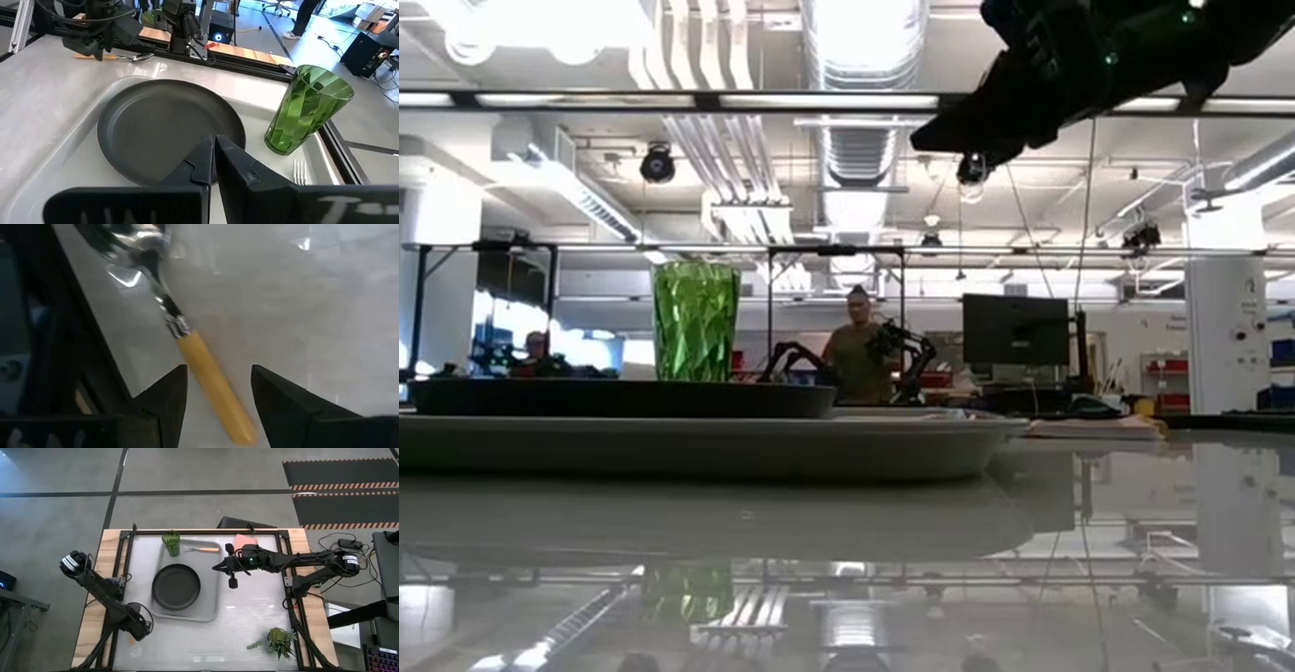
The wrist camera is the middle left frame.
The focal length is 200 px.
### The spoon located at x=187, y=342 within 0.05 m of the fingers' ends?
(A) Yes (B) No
(A)

